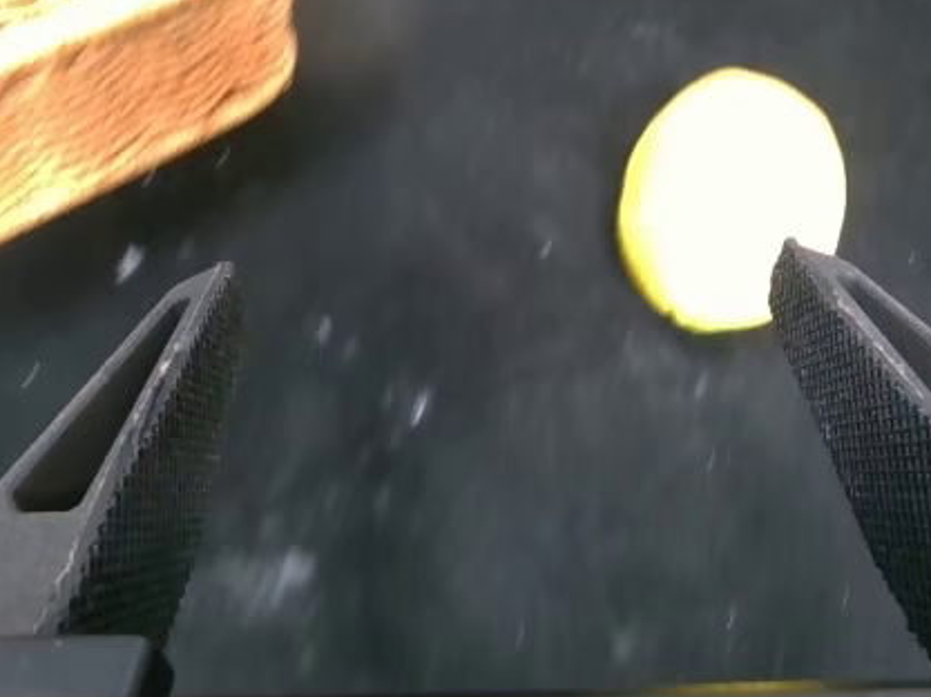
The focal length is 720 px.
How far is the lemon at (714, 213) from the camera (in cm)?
21.9
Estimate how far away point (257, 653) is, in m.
0.17
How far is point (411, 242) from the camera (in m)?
0.22
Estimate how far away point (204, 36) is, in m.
0.18
